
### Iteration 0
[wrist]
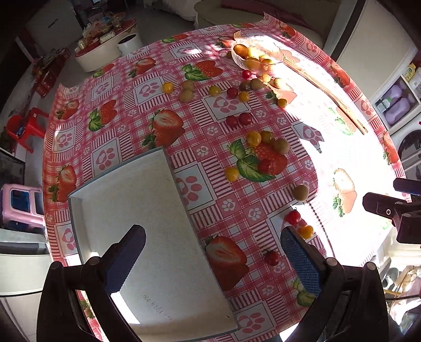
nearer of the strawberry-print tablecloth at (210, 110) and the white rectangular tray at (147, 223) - The white rectangular tray.
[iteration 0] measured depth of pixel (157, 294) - 0.19 meters.

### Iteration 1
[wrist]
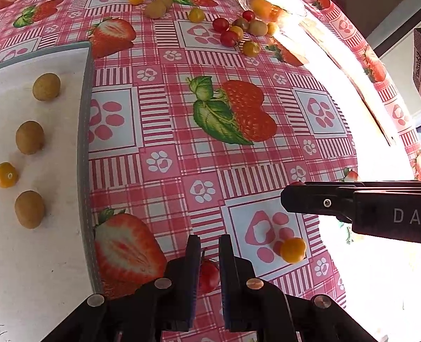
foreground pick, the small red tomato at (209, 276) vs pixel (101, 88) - The small red tomato at (209, 276).
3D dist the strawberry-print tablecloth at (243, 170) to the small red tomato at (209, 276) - 0.09 meters.

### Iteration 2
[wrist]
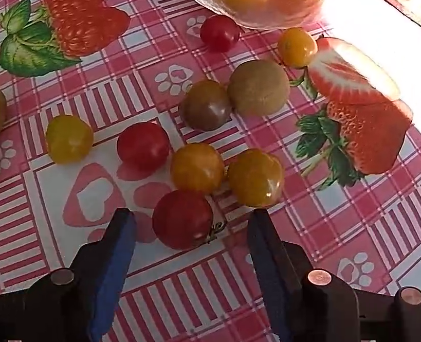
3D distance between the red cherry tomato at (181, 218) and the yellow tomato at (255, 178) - 0.03 meters.
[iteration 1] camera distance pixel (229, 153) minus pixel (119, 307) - 0.12 meters.

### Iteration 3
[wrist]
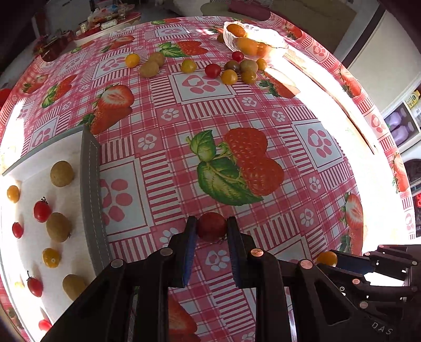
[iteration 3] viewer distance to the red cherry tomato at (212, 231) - 0.11 meters.
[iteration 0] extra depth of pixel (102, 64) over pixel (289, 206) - 0.83 meters.

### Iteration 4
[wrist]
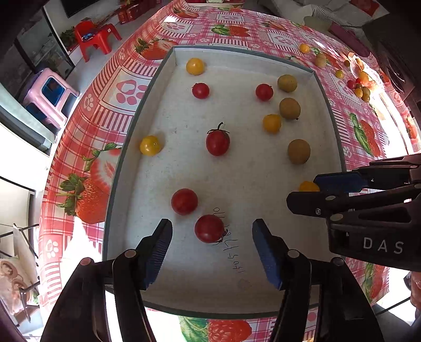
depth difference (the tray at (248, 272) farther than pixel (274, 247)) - 0.05 meters.
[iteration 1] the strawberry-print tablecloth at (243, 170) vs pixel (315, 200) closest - Pixel (315, 200).
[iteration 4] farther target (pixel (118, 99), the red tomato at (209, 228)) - Pixel (118, 99).
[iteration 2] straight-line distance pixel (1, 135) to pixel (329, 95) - 0.17 meters.
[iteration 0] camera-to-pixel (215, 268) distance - 0.21 meters.
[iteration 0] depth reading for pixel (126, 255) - 0.08 meters.
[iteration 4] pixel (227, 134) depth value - 0.14 meters.
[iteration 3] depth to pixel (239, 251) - 0.08 meters.
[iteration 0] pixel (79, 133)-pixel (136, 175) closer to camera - Pixel (136, 175).
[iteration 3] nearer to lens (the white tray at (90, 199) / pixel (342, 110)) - The white tray at (90, 199).
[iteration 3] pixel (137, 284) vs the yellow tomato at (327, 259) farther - The yellow tomato at (327, 259).
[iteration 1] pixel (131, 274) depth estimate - 0.13 meters.
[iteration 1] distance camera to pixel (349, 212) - 0.08 meters.
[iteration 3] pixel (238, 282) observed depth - 0.07 meters.
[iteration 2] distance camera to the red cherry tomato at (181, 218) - 0.11 meters.
